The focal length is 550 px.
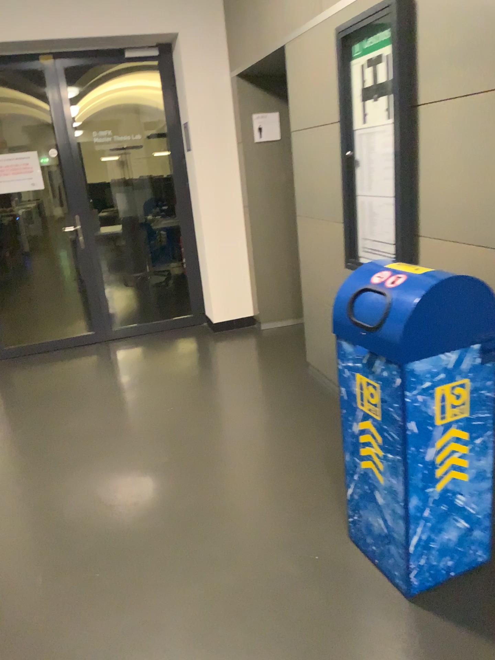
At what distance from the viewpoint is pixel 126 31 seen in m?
4.09

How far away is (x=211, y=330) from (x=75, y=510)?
102 inches

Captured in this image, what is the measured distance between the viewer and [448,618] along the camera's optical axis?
1739 mm

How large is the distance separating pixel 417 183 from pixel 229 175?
2567mm

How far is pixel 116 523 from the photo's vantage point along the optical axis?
2.36m

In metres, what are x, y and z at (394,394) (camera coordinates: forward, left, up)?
(1.70, -0.46, -0.22)

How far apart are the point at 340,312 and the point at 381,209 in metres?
0.89

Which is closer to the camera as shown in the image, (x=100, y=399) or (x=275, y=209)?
(x=100, y=399)

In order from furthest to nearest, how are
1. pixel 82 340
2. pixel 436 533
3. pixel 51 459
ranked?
pixel 82 340
pixel 51 459
pixel 436 533

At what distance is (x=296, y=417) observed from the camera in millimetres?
3135

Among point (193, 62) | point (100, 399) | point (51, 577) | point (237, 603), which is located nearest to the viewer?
point (237, 603)

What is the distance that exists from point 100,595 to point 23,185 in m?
3.47

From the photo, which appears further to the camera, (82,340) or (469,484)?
(82,340)

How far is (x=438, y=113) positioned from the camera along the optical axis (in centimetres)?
205

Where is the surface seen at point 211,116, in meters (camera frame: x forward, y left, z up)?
(4.50, 0.29, 1.70)

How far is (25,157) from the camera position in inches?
177

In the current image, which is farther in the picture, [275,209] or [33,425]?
[275,209]

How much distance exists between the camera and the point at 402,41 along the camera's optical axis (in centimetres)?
214

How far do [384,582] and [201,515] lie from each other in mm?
814

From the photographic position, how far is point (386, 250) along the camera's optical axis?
2629 mm

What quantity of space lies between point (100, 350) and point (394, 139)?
10.2 ft

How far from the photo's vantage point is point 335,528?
2.20 m

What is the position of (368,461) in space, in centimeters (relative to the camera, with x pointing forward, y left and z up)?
(186, -42, -47)
